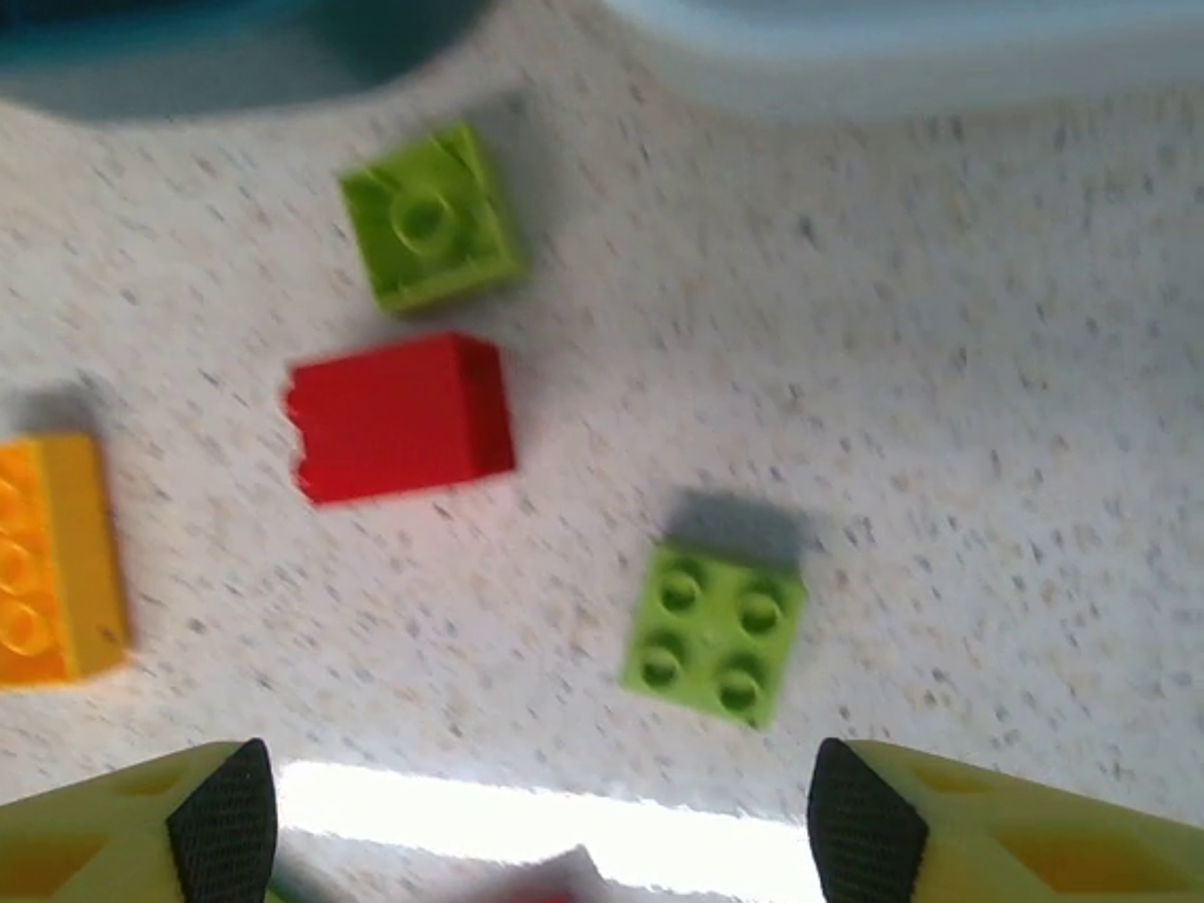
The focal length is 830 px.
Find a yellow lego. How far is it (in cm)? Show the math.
Location: (28, 499)
Edge pixels: (17, 442), (58, 683)
Size in the image = √((58 - 17)² + (683 - 442)²) = 244 px
True size ≈ 6.2 cm
Depth = focal length · true size / size in the image = 830 · 6.2 / 244 = 21.1 cm
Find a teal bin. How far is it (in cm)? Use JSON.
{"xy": [75, 37], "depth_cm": 14.5}
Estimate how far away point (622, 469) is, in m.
0.191
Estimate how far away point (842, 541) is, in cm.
18.0
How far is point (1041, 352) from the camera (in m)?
0.168
